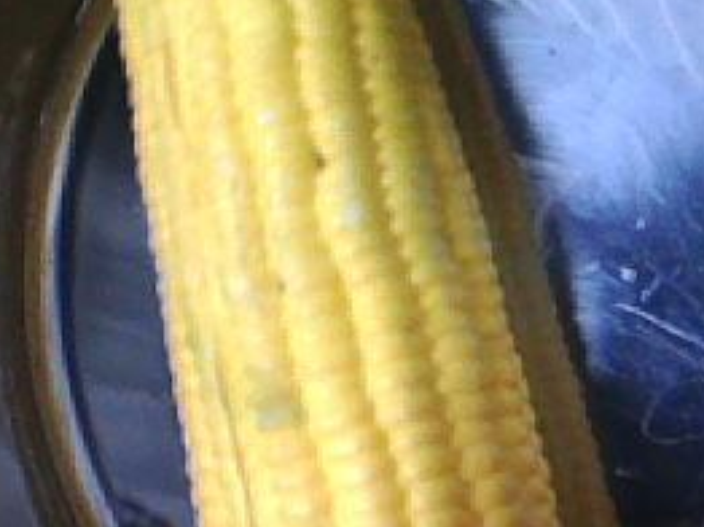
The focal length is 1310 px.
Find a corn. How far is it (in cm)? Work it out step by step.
Location: (374, 496)
Opposite edges: (165, 298), (491, 244)
Size in the image = sqrt((491 - 165)**2 + (298 - 244)**2) = 330 px
True size ~ 4.6 cm
Distance = focal length * true size / size in the image = 1310 * 4.6 / 330 = 18.3 cm
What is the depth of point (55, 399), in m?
0.23
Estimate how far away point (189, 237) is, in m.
0.18
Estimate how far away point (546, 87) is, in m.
0.23
